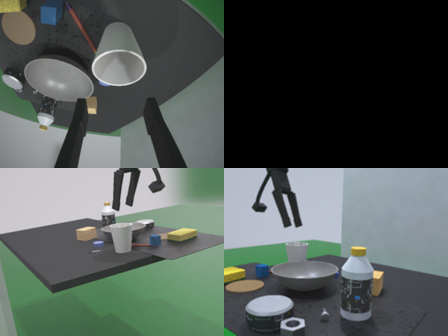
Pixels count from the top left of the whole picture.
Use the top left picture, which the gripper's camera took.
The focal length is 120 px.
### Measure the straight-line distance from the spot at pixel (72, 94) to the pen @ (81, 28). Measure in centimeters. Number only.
21.2

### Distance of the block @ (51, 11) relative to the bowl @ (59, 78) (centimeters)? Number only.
22.1

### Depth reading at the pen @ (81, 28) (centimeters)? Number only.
20.6

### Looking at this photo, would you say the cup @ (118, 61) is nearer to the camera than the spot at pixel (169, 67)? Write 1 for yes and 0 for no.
1

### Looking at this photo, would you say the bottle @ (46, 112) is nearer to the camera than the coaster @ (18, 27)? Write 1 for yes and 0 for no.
0

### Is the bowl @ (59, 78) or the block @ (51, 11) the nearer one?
block

